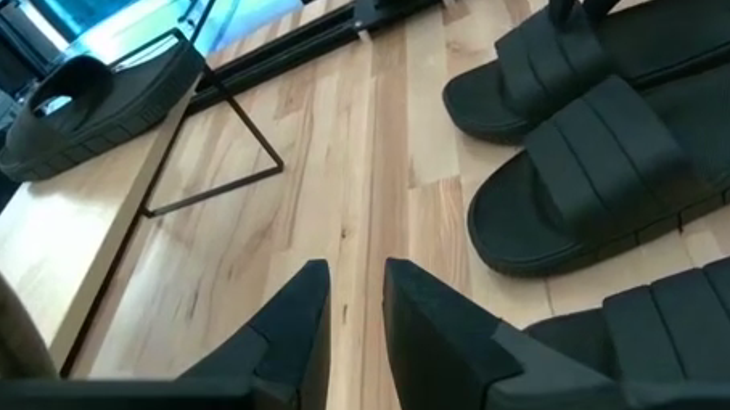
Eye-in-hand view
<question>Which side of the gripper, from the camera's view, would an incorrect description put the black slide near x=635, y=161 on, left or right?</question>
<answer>left</answer>
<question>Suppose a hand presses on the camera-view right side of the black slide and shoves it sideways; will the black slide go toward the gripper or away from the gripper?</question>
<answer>toward the gripper</answer>
